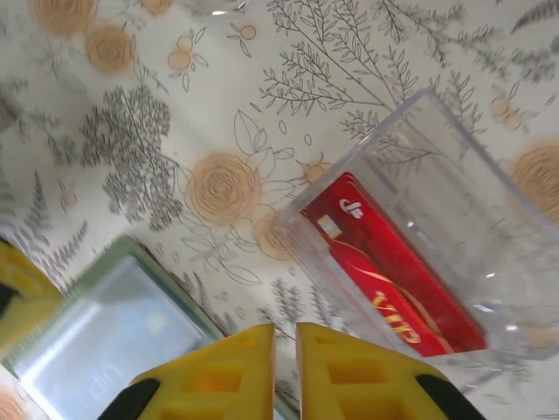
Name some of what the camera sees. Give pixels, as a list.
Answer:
- clear plastic tray (454, 175)

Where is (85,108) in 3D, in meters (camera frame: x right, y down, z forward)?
(-0.116, -0.060, 0.198)

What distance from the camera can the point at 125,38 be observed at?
19.7 cm

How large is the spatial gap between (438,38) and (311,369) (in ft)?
0.609

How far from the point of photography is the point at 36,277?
0.169 meters

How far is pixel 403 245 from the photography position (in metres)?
0.134

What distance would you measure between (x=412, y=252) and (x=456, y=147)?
3.13 inches

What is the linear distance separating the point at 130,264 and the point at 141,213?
3.0 centimetres

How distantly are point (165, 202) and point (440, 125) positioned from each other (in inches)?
6.16

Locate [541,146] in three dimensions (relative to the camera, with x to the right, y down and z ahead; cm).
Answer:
(13.5, -3.3, 17.6)

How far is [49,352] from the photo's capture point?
7.39 inches

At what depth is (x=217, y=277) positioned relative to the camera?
0.623ft

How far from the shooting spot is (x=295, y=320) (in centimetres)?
18.6

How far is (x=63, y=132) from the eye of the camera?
0.653 feet

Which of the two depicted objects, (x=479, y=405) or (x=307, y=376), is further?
(x=479, y=405)

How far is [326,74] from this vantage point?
186 mm

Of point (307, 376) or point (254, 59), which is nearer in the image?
point (307, 376)
